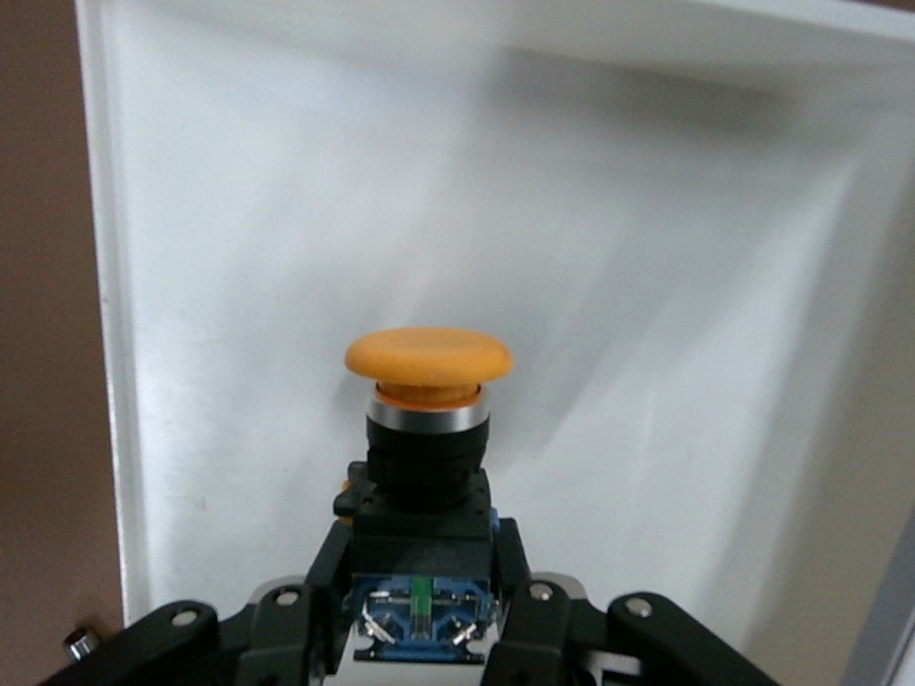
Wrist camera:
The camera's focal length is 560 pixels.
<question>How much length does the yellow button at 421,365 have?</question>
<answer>4.0 centimetres.</answer>
